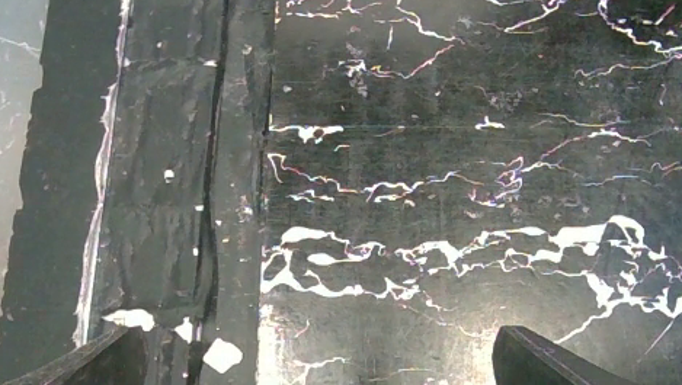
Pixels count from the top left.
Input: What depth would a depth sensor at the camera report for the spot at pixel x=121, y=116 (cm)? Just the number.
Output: 40.1
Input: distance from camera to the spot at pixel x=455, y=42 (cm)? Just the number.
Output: 40.0
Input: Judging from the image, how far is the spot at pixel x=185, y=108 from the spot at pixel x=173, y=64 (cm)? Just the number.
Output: 3.2
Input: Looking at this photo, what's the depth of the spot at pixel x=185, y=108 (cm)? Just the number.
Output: 40.4
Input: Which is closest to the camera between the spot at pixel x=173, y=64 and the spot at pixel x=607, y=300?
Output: spot at pixel x=607, y=300
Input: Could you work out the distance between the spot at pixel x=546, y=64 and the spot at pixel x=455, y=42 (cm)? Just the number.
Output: 5.6
